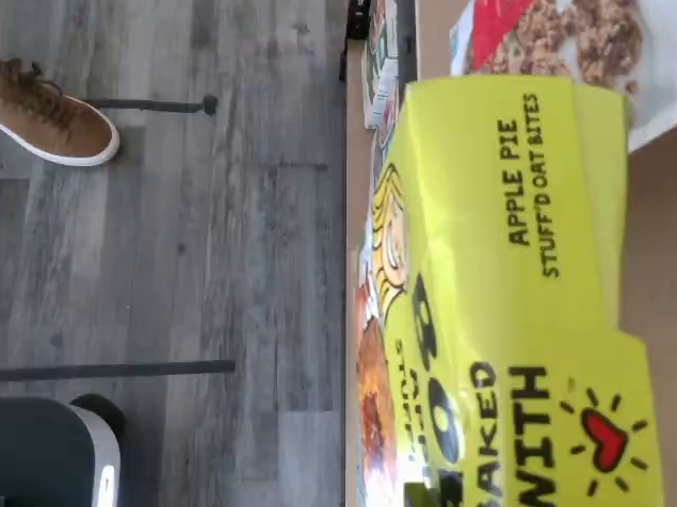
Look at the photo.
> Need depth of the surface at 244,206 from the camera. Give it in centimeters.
110 centimeters
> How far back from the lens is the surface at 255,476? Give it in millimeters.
961 millimeters
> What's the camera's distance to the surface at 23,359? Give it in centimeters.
100 centimeters
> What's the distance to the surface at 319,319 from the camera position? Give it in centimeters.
104 centimeters
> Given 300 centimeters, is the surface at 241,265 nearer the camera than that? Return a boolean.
true
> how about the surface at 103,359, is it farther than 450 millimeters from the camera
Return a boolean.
true
